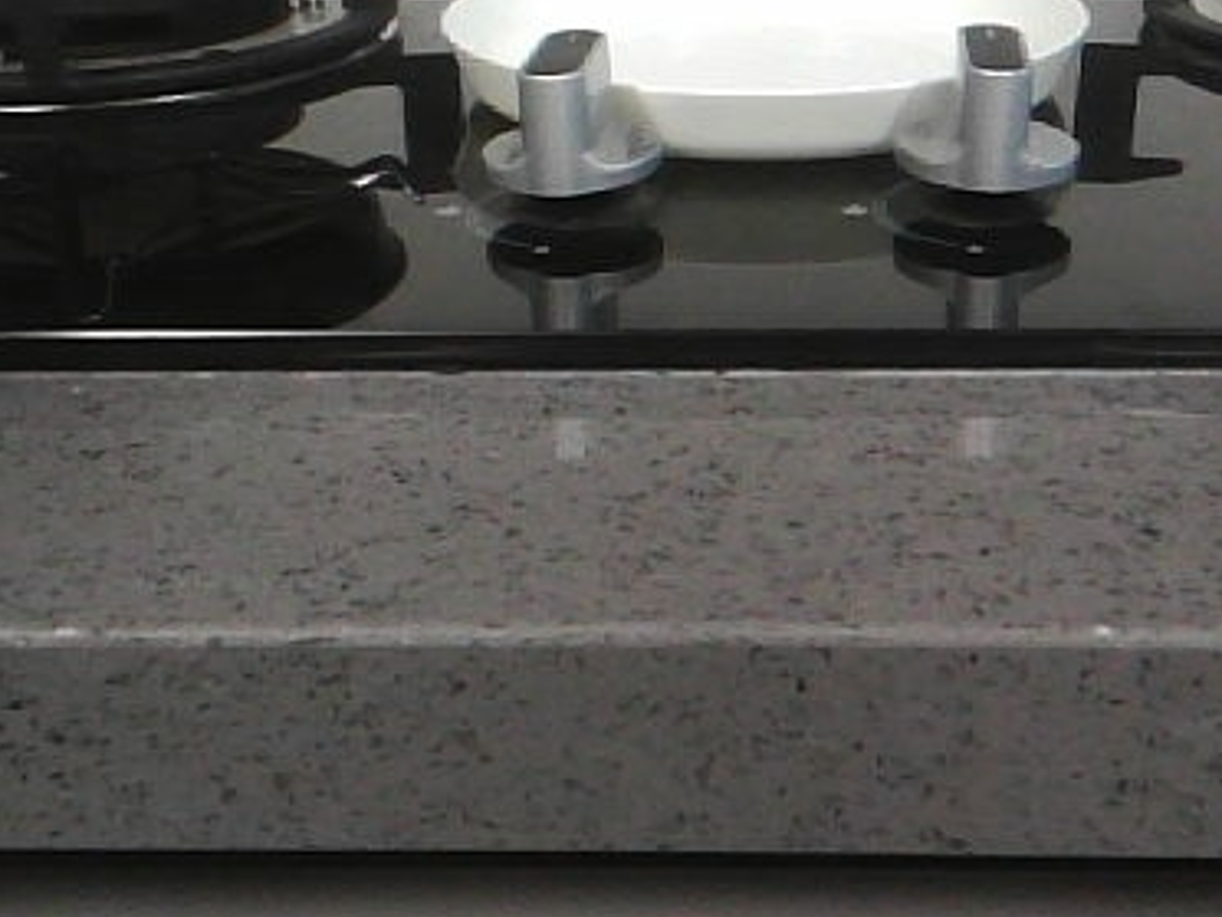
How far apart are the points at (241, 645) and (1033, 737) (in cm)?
11.6
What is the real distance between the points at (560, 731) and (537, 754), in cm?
0.5
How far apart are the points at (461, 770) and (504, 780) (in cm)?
0.7
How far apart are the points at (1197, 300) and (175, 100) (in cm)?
56.5
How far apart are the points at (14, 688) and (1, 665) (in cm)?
0.4
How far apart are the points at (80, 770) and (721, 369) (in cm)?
13.2
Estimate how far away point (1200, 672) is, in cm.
23.3
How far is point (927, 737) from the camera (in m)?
0.238
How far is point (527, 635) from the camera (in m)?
0.233
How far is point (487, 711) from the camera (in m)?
0.237
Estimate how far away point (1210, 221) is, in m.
0.835
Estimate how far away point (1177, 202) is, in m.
0.832
